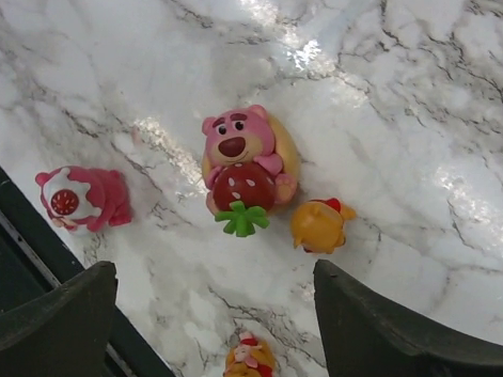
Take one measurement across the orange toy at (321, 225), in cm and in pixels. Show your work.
Physical span ≈ 2.6 cm
Opposite edges: (294, 214), (344, 235)
Apparent span = sqrt((344 - 294)^2 + (235 - 214)^2) = 54 px
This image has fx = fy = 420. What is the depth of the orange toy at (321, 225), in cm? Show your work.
Distance from the camera = focal length * physical span / apparent span = 420 * 2.6 / 54 = 20.2 cm
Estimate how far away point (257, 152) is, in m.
0.212
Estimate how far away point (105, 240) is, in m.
0.281
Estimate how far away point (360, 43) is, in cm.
22.3
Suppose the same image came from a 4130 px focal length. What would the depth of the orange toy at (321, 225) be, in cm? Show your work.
Distance from the camera = focal length * physical span / apparent span = 4130 * 2.6 / 54 = 198.9 cm
